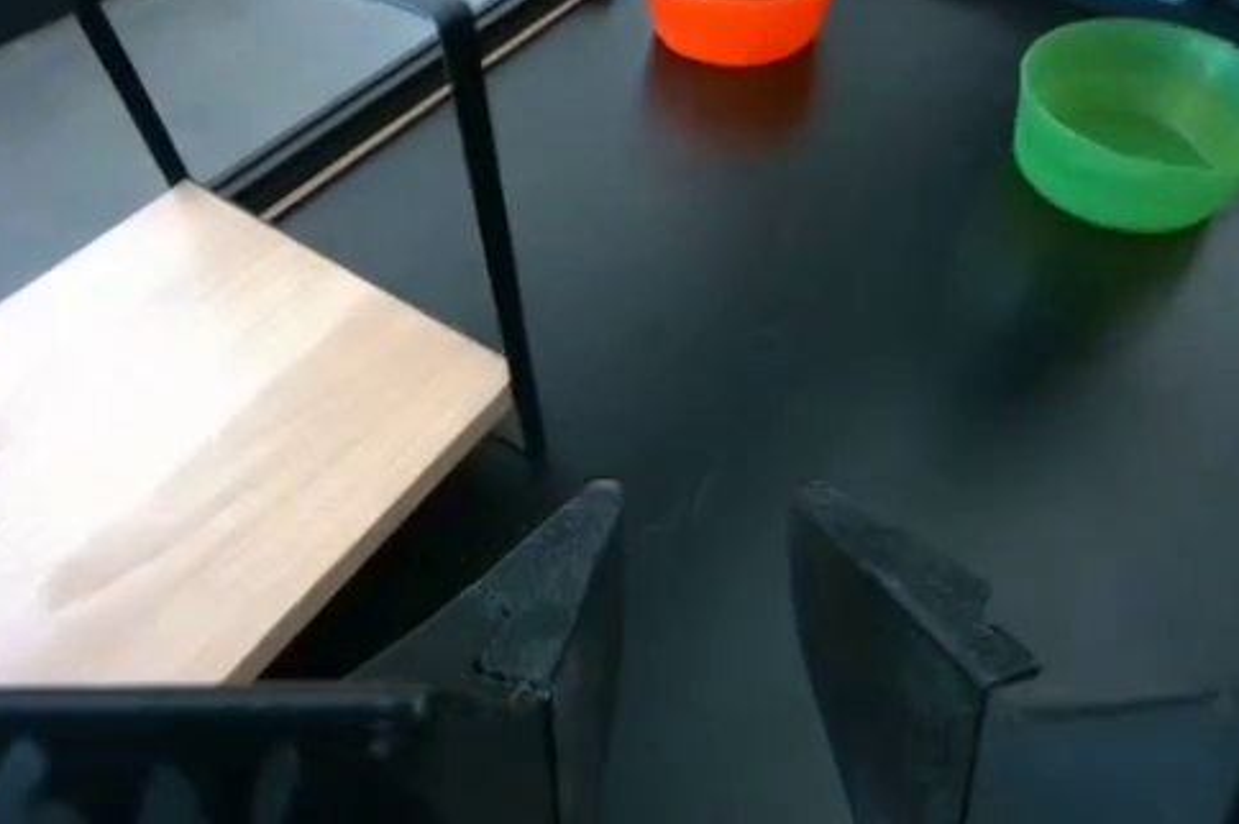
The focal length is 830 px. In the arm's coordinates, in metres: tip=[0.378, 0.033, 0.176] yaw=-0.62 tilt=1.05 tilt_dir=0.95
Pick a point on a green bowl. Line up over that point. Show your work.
Green bowl: at (1158, 121)
Going straight down, the gripper lands: below the picture
Offset right in the picture ~ 0.267 m
Offset up in the picture ~ 0.325 m
Picture right, in the arm's axes = (cos(yaw), sin(yaw)) = (cos(-0.62), sin(-0.62)) = (0.814, -0.581)
Picture up, in the arm's axes = (-sin(yaw), cos(yaw)) = (0.581, 0.814)
Move = offset right * picture right + offset up * picture up = 0.267 * (0.814, -0.581) + 0.325 * (0.581, 0.814) = (0.406, 0.109) m
Target = tip + move = (0.378, 0.033) + (0.406, 0.109) = (0.784, 0.142) m
Length of the move = sqrt(0.406**2 + 0.109**2) = 0.420 m
Lined up already (within 0.02 m)? 0.420 >= 0.02, so no
